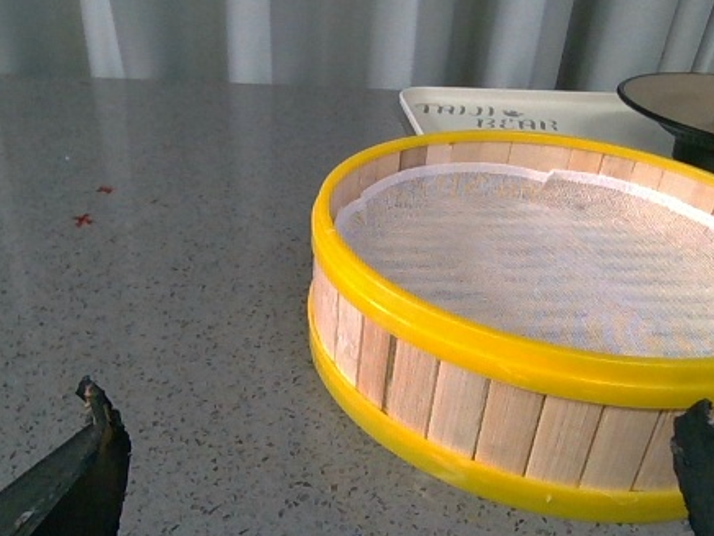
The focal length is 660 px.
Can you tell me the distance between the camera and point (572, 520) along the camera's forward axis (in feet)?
0.73

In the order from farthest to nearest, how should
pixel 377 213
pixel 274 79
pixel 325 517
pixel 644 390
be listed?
pixel 274 79, pixel 377 213, pixel 325 517, pixel 644 390

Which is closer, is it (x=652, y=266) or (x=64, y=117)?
(x=652, y=266)

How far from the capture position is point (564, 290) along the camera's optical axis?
306 mm

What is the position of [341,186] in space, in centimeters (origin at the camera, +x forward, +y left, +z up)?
(31.2, 0.8, 3.8)

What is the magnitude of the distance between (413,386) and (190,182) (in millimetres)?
294

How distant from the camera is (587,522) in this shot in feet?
0.73

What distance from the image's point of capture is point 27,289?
1.083 ft

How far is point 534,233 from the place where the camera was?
1.171 ft

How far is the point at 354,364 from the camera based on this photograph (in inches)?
9.73

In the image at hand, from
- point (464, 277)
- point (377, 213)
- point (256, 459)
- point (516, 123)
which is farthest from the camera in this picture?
point (516, 123)

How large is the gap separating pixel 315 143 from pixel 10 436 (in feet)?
1.21

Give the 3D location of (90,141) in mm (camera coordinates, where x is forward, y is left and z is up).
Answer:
(529, 217, 102)

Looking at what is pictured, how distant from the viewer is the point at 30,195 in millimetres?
430

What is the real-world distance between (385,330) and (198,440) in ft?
0.28

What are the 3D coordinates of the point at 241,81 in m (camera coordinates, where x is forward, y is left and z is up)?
(0.714, 0.125, 0.202)

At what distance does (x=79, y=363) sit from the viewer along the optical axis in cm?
28.1

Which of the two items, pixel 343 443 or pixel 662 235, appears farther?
pixel 662 235

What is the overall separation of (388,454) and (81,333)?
0.514 ft

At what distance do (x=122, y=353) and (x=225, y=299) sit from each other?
0.06 m

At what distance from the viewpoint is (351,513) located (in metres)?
0.22

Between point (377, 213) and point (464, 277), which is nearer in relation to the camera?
point (464, 277)

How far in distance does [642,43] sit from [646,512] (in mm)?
619
